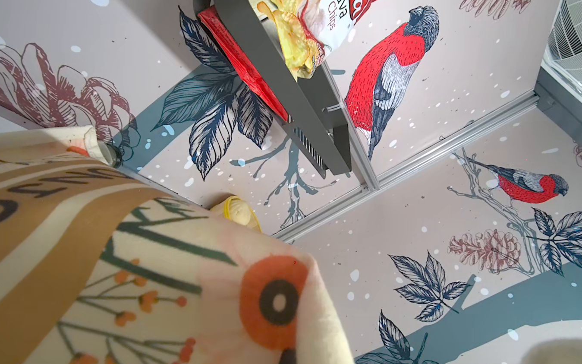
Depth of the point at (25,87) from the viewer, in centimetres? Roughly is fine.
44 cm

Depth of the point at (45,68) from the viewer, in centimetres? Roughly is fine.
44 cm

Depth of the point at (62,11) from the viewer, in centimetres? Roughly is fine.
40 cm

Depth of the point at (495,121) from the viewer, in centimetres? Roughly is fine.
89 cm

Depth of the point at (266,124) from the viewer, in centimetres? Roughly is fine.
67 cm

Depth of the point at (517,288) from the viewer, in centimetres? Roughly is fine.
72 cm

